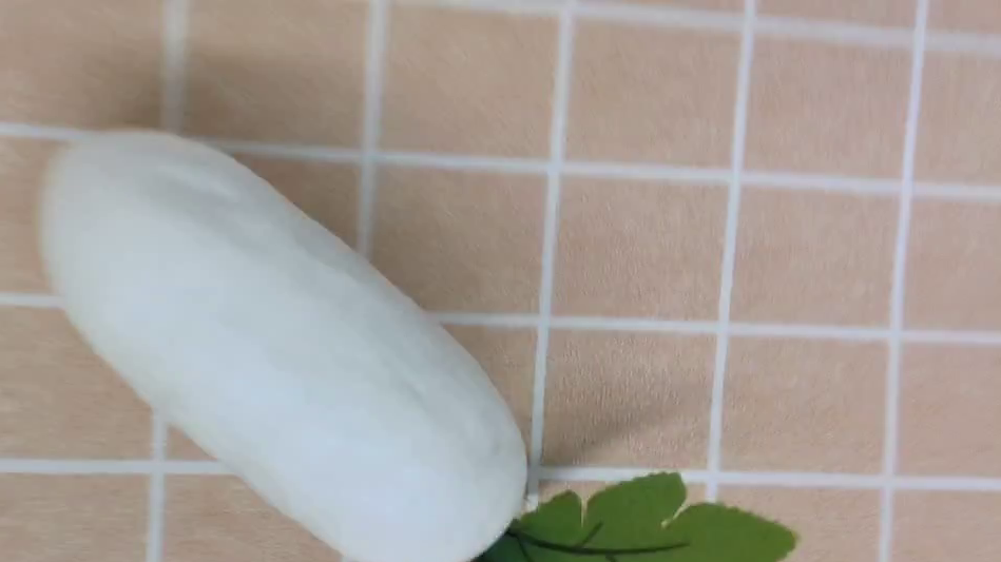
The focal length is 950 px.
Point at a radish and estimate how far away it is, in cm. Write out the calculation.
Position in the image: (280, 349)
Edge pixels: (47, 170), (505, 528)
Size in the image = √((505 - 47)² + (528 - 170)²) = 581 px
Actual size ≈ 12.3 cm
Depth = focal length · actual size / size in the image = 950 · 12.3 / 581 = 20.1 cm
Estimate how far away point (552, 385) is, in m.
0.249
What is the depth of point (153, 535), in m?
0.237
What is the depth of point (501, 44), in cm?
24.1
